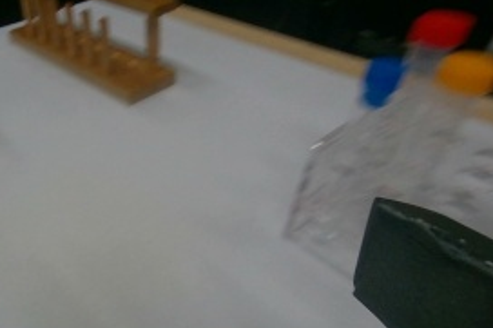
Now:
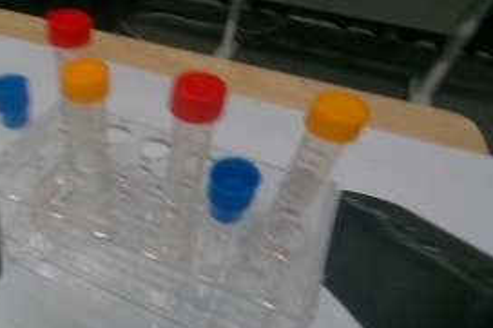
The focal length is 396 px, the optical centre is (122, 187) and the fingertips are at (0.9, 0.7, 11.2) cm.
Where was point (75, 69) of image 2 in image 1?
[456, 63]
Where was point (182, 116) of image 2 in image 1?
out of view
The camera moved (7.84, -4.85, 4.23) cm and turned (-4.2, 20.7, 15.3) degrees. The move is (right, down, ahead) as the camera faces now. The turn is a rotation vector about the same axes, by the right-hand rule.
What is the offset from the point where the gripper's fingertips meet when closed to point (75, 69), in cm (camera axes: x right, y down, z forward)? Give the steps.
In image 1: (456, 63)
Lens distortion: small
Without the rotation = (456, 63) rotated by (4.2, -20.7, -15.3) degrees = (231, 2)
Disparity in x = 231 - 75 = 156 px
Pixels from centre = 231 - 122 = 109 px
Depth = (focal length * move right - pixels from centre * move ahead) / disparity = (396 * 7.84 - 109 * 4.23) / 156 = (3104.64 - 461.07) / 156 = 2643.57 / 156 = 16.9 cm
Right of the camera = (x - centre x) * depth / focal length = (75 - 122) * 16.9 / 396 = -2.0 cm
Down from the camera = (y - centre y) * depth / focal length = (69 - 187) * 16.9 / 396 = -5.0 cm
Offset = (right, down, depth) - fingertips = (-2.0, -5.0, 16.9) - (0.9, 0.7, 11.2) = (-2.9, -5.7, 5.7) cm
Between the fingers? no
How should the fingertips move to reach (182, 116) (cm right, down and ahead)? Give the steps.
In image 1: out of view, so can't triangulate
Estimated depth ~ 14.5 cm
Right of the camera = (x - centre x) * depth / focal length = (182 - 122) * 14.5 / 396 = 2.2 cm
Down from the camera = (y - centre y) * depth / focal length = (116 - 187) * 14.5 / 396 = -2.6 cm
Offset = (right, down, depth) - fingertips = (2.2, -2.6, 14.5) - (0.9, 0.7, 11.2) = (1.3, -3.3, 3.3) cm
Between the fingers? no
